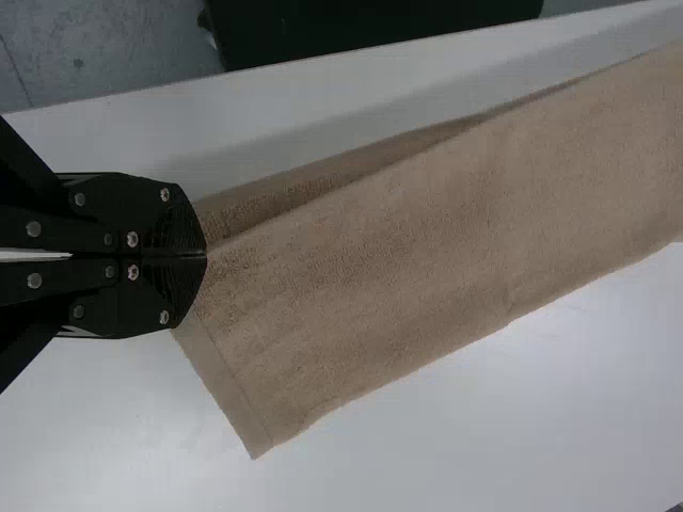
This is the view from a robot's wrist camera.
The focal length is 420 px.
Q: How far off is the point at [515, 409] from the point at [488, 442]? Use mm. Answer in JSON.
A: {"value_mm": 40}
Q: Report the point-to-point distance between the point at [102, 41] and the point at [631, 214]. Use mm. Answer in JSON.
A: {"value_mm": 1080}
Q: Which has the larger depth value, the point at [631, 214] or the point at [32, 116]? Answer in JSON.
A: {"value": "point at [631, 214]"}
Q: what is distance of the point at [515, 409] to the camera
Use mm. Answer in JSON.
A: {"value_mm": 384}
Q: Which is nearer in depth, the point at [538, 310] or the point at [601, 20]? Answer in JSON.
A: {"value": "point at [601, 20]"}
